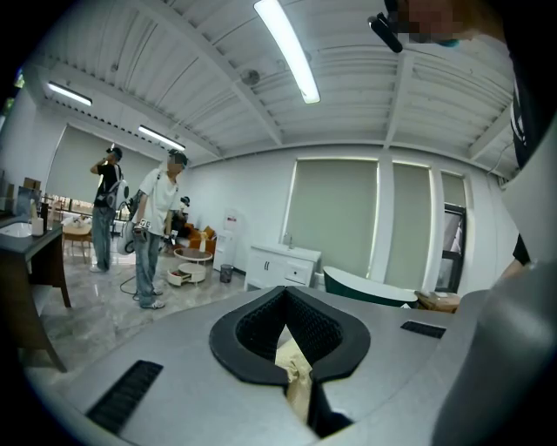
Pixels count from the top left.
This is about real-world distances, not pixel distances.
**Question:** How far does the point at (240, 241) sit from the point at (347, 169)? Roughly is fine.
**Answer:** The estimated distance from the point at (240, 241) to the point at (347, 169) is 8 ft.

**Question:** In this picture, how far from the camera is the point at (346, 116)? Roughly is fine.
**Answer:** From the viewpoint of this photo, the point at (346, 116) is 5 ft away.

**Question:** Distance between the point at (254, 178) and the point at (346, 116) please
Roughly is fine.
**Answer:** The point at (254, 178) and the point at (346, 116) sit about 7 ft from each other.

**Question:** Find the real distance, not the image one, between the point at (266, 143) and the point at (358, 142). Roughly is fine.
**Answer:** As the crow flies, the point at (266, 143) to the point at (358, 142) is 6 ft.

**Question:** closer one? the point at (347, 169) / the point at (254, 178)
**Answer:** Of the two, the point at (347, 169) and the point at (254, 178), the one nearest the camera is the point at (347, 169).

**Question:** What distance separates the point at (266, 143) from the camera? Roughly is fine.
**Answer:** Measured from the camera, the point at (266, 143) is 8 ft away.

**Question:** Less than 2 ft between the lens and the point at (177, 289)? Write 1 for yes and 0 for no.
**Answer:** 0

